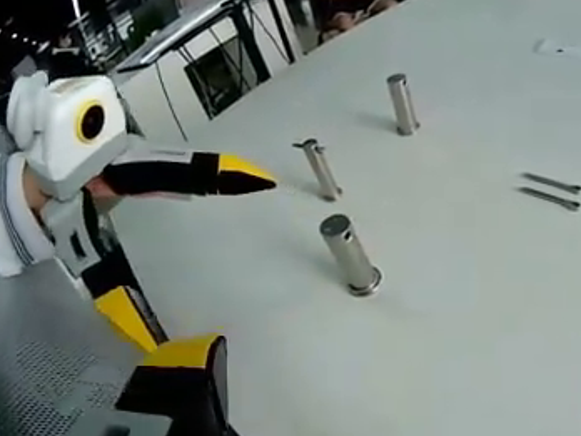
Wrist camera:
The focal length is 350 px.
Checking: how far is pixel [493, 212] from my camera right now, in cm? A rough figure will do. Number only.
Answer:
24
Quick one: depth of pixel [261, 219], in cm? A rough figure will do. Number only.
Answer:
35
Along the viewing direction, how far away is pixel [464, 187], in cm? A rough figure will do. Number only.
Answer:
27
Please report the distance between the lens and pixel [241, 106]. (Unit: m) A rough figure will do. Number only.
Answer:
0.61
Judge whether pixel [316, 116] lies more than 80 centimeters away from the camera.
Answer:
no
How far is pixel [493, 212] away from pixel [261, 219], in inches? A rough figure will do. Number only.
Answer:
9
